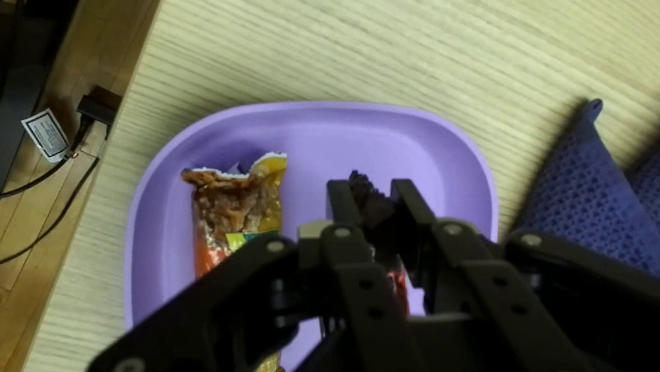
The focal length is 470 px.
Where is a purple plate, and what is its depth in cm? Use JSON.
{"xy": [394, 142], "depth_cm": 24.8}
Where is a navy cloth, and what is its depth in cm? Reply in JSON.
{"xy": [583, 206], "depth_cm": 25.1}
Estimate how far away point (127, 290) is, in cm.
21.9
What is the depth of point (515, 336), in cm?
8.3
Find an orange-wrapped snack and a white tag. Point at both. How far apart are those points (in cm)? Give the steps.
Orange-wrapped snack: pixel (237, 203), depth ≈ 21.6 cm
White tag: pixel (42, 126), depth ≈ 83.5 cm
Gap across the image ≈ 41.6 cm
Depth gap = 83.5 − 21.6 = 61.9 cm
Distance = √(gap across the image² + depth gap²) = √(41.6² + 61.9²) = 74.6 cm
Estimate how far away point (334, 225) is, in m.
0.132
